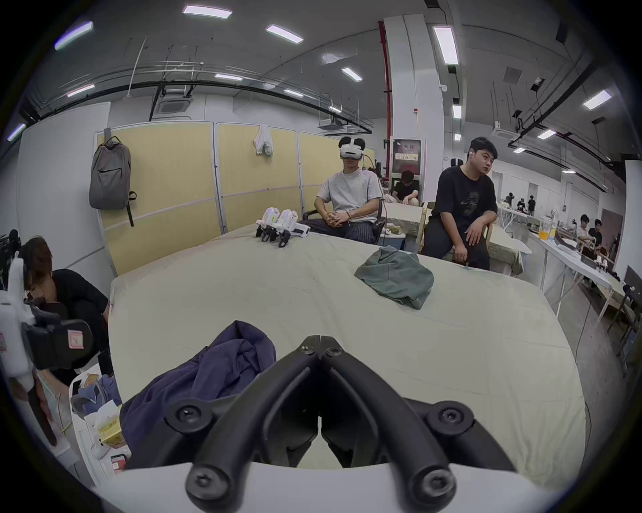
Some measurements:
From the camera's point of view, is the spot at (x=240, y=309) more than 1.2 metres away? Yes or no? No
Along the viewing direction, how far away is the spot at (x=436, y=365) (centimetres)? Approximately 34 centimetres
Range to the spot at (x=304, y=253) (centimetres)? Approximately 92 centimetres
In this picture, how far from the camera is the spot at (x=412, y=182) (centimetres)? Approximately 300 centimetres
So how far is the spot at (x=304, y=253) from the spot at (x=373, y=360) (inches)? Approximately 25 inches
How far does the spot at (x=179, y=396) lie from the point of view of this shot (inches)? Approximately 9 inches
